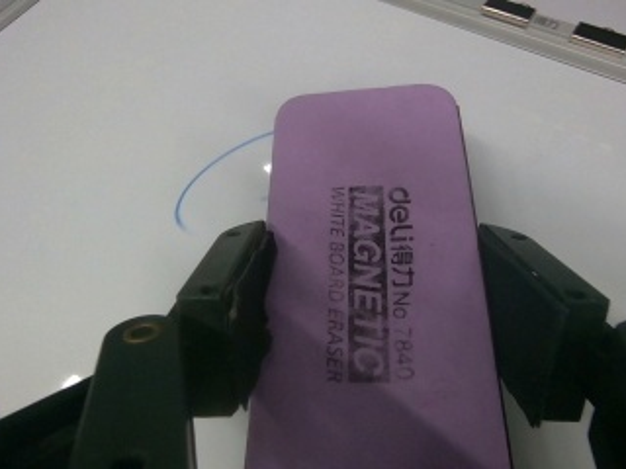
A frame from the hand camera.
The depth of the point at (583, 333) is 0.062 metres.
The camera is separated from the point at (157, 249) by 0.140 metres.
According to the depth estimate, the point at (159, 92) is 0.171 metres from the camera.
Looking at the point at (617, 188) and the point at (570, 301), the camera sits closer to the point at (570, 301).
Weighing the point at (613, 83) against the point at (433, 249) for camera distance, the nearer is the point at (433, 249).
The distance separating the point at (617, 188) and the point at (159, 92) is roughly 0.165 metres.
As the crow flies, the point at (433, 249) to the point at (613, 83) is 0.108 metres.
